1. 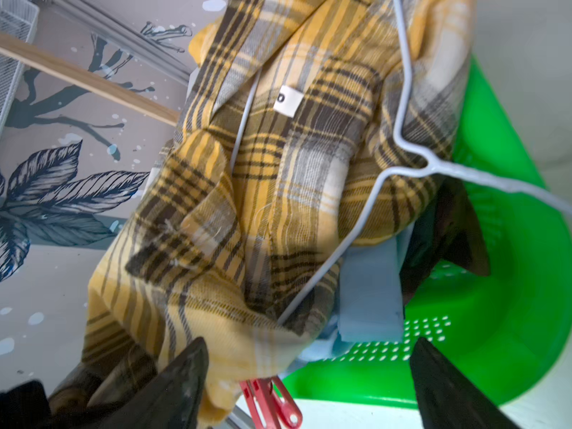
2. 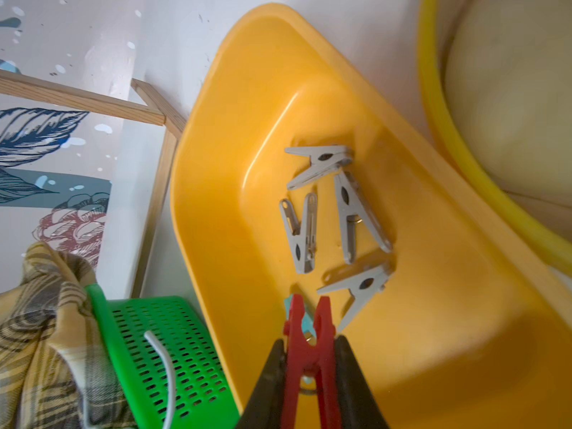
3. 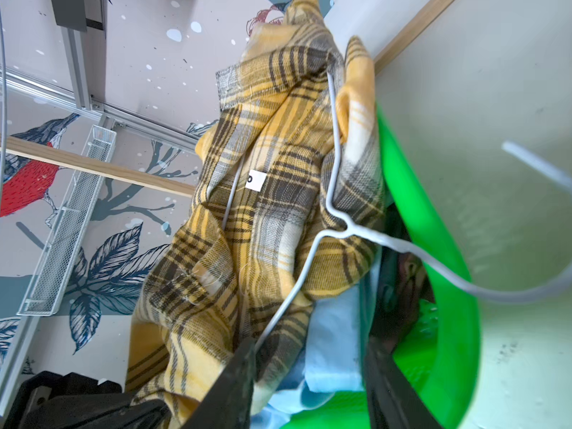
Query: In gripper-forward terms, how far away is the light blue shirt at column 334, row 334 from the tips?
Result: 0.042 meters.
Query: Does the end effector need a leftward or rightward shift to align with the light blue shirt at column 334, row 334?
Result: Right.
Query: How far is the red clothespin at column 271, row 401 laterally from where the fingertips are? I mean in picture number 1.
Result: 0.022 meters to the left.
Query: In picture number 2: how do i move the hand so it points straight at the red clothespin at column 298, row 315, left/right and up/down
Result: 0.004 meters to the left, 0.009 meters up.
